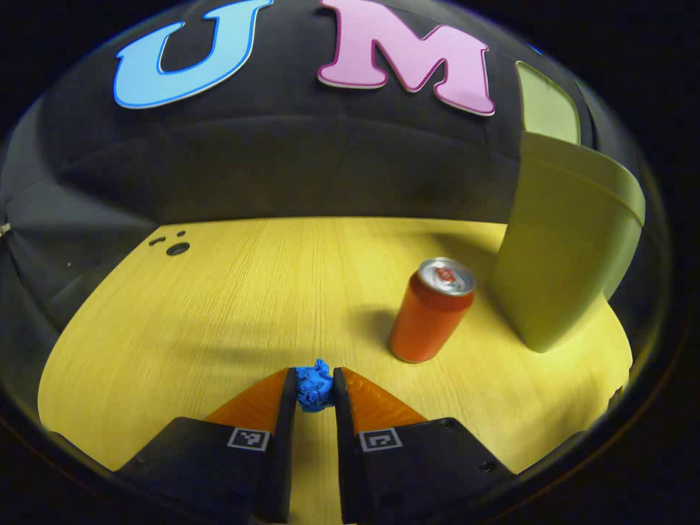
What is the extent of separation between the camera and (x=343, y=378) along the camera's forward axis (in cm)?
12.8

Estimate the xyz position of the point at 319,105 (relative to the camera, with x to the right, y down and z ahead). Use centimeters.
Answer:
(-3.8, -30.5, 31.1)

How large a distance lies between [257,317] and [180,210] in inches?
14.52

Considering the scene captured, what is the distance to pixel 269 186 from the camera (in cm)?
41.7

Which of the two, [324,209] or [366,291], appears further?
[324,209]

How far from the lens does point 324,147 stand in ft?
1.23

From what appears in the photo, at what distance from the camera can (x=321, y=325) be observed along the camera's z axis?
26.5 cm

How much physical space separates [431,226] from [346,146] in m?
0.30

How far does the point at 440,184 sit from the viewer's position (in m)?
0.45

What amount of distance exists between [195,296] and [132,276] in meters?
0.18

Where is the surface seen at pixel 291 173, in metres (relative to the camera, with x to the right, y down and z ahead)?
(-0.106, -0.194, 0.404)

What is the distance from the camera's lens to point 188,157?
32.6cm

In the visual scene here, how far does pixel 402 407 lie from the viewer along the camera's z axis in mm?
90

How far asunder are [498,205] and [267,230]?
53.0 centimetres

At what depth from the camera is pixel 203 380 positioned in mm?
173

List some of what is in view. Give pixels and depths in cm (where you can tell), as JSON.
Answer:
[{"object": "orange pop can", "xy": [431, 310], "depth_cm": 17.8}, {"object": "wooden desktop", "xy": [254, 298], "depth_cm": 29.2}, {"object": "pale green bin", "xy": [563, 249]}, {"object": "small blue crumpled paper", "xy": [313, 386], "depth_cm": 12.0}]

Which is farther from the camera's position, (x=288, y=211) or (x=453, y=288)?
(x=288, y=211)

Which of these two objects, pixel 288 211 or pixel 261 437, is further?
pixel 288 211
